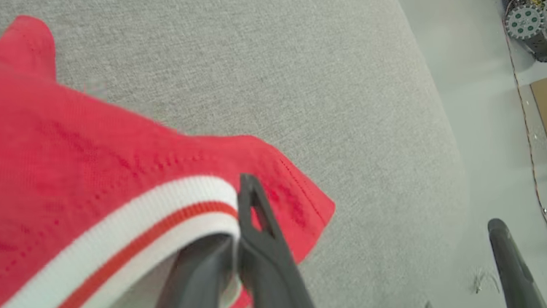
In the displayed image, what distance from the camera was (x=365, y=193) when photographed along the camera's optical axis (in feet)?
1.063

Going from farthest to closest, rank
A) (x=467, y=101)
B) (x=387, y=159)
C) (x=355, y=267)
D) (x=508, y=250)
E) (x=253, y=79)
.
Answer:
1. (x=467, y=101)
2. (x=387, y=159)
3. (x=355, y=267)
4. (x=253, y=79)
5. (x=508, y=250)

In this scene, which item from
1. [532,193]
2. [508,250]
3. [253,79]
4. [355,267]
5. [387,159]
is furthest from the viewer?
[532,193]

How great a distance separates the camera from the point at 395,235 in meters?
0.344

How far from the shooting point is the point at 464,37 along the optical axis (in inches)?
84.09

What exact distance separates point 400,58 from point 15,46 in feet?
1.338

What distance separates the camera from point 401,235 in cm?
35.1

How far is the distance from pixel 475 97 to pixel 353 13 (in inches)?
75.28

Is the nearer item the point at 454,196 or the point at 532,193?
the point at 454,196

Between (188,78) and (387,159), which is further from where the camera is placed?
(387,159)

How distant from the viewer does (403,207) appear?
36.6cm

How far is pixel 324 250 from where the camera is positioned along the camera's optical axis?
267 mm

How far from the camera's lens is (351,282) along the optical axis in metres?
0.284

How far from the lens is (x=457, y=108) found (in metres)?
1.848

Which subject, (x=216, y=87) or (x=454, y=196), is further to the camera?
(x=454, y=196)

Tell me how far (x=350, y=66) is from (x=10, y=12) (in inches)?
11.20

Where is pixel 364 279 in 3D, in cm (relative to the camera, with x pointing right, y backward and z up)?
(7.3, -29.7, -10.2)

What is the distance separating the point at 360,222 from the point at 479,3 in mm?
2646

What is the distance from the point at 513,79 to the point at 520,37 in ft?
1.107

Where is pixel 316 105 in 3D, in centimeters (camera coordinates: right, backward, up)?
(3.4, -30.2, 4.0)

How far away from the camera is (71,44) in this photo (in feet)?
0.552

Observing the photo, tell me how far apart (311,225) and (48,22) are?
7.34 inches

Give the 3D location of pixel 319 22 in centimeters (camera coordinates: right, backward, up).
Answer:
(4.1, -33.9, 12.1)
